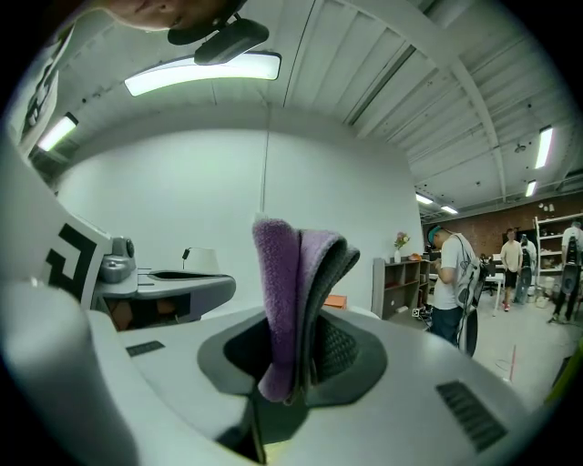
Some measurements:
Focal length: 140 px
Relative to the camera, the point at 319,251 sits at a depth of 8 cm.
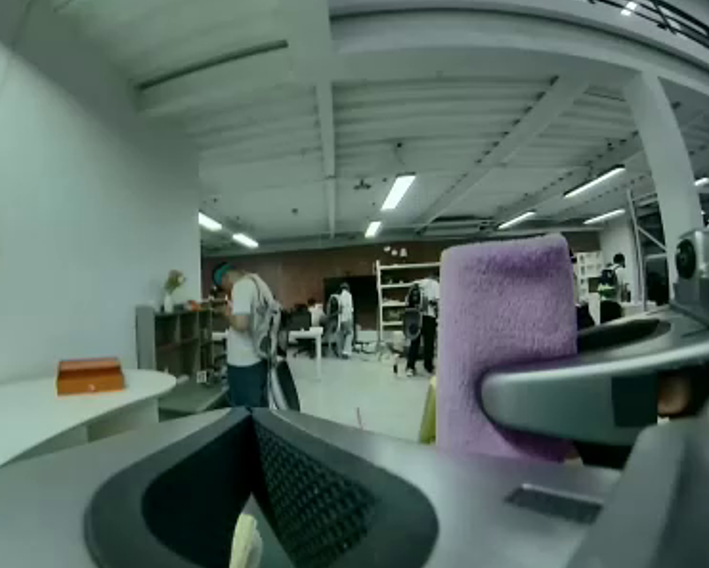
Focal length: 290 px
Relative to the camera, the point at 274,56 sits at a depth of 142 cm.
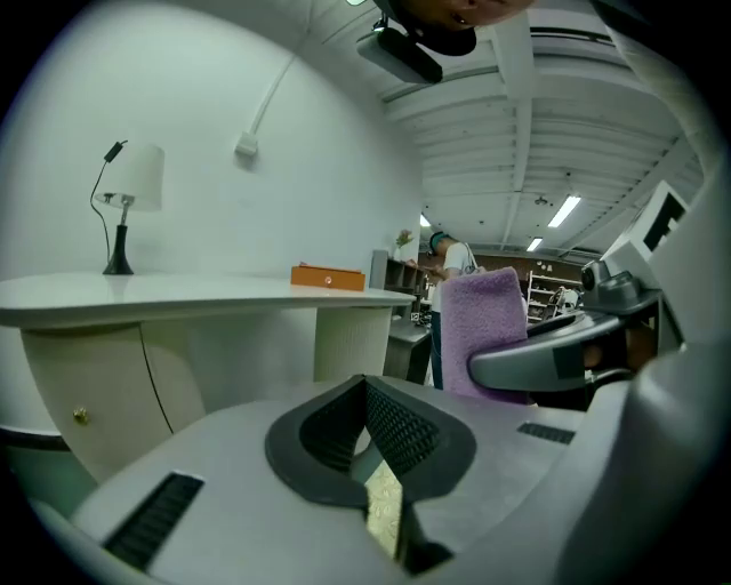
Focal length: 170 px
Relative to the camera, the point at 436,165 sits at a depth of 200 cm.
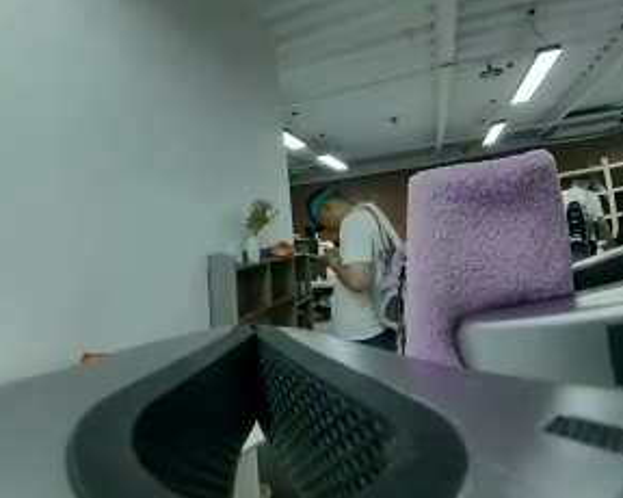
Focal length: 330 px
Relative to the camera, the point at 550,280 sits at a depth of 11 cm.
